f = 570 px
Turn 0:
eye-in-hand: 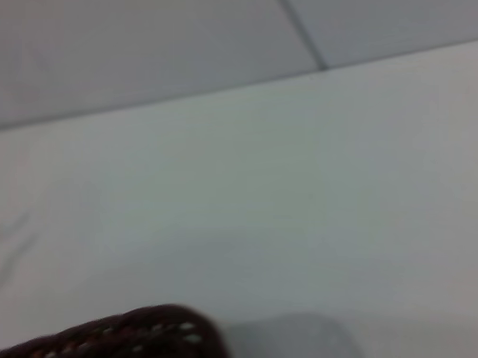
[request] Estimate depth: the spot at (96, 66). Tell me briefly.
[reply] Somewhere near 50.3 centimetres.
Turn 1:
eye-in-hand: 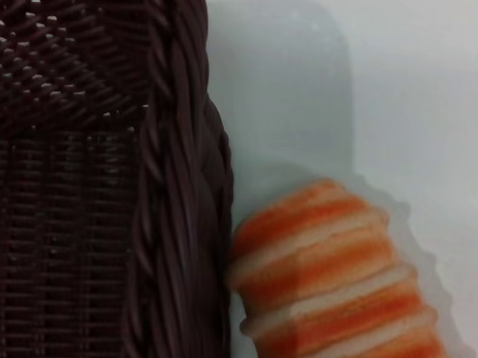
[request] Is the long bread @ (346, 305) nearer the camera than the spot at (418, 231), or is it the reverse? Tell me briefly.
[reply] The long bread @ (346, 305) is nearer the lens.
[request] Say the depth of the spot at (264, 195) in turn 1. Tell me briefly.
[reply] 24.4 centimetres from the camera.
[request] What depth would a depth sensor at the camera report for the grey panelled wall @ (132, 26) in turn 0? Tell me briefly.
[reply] 44.8 centimetres, roughly.
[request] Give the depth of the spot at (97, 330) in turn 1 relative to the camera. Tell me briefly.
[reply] The depth is 24.6 centimetres.
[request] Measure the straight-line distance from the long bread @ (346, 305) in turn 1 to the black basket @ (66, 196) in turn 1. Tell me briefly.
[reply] Just about 14.4 centimetres.
